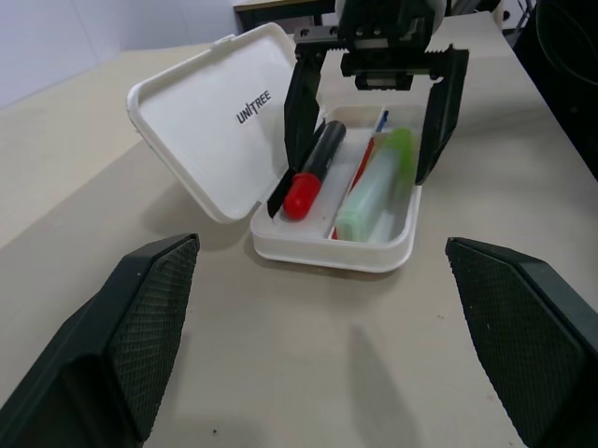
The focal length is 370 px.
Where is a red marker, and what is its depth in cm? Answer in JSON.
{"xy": [308, 181], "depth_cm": 22.6}
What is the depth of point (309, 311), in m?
0.17
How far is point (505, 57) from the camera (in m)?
0.44
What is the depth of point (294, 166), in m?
0.23
